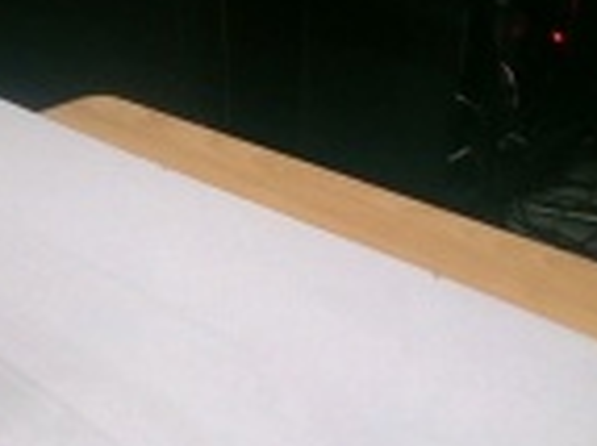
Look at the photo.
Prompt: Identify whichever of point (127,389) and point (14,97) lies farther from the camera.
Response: point (14,97)

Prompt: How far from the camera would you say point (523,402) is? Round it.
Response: approx. 39 cm

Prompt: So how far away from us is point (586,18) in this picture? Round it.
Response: approx. 211 cm

